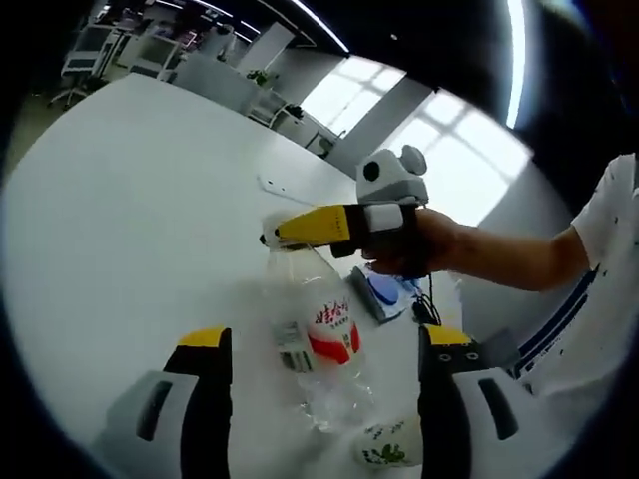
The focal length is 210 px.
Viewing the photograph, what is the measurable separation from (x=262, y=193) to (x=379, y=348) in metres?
0.318

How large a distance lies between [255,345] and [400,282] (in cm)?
40.3

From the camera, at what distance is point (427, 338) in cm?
9.0

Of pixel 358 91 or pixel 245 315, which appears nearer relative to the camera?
pixel 245 315

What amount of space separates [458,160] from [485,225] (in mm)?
891

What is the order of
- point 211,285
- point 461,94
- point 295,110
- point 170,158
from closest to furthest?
point 211,285, point 170,158, point 461,94, point 295,110

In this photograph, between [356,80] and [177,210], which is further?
[356,80]

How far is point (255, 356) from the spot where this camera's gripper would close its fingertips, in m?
0.073

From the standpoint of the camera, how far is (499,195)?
181.8 cm

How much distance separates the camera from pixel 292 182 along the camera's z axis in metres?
0.511

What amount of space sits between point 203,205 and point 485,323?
2736 mm

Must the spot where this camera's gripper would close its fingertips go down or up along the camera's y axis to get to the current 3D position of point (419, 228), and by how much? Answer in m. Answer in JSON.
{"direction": "up", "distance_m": 0.060}

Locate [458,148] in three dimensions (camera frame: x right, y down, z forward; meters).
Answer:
(1.731, -1.158, 2.151)

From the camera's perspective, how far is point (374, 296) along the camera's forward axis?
325 mm

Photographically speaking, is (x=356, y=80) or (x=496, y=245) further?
(x=356, y=80)

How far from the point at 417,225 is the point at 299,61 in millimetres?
6314

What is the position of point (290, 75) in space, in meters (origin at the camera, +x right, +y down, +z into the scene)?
(-0.941, -4.303, 4.311)

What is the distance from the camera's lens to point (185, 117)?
0.355m

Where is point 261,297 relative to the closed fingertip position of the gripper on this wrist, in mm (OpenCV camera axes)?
(-61, 9, 71)

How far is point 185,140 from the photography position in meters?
0.294

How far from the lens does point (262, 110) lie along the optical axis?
8.533 ft

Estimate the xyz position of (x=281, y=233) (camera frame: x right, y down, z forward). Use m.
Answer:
(-0.027, -0.003, 0.127)

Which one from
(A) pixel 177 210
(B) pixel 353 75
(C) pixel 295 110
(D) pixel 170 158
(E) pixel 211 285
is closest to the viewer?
(E) pixel 211 285

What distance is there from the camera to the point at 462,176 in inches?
83.36

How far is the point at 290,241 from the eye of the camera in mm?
130

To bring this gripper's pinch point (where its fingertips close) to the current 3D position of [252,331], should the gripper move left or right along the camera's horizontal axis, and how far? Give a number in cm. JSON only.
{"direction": "left", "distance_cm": 6.0}

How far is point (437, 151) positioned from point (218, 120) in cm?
269.3
